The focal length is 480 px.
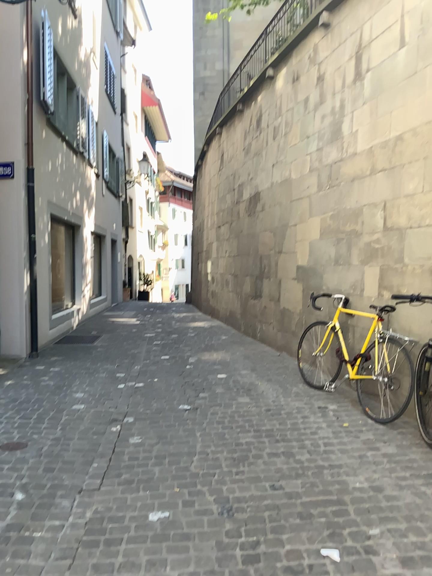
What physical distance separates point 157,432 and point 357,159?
3198 millimetres

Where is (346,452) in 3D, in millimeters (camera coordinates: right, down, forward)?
(871, 1116, 3227)

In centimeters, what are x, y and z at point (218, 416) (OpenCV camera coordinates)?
(1, 109, 403)

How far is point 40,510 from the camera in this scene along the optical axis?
2.53 meters

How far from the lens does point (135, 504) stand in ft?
8.57

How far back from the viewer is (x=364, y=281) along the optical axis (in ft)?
14.9

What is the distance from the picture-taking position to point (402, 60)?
4.12 m

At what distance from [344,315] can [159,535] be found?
2.95 m

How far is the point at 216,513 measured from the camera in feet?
8.19

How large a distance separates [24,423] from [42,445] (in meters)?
0.52

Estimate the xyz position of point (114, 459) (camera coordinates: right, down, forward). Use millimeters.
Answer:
(-681, 1151, 3199)

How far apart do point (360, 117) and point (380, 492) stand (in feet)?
11.7

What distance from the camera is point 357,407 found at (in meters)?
4.12

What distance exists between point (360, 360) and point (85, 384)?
9.04 ft

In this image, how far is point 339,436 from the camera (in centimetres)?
350

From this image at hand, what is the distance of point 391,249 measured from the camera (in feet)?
13.5

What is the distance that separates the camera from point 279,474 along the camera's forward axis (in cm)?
291

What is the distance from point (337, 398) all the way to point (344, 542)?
2.23 metres
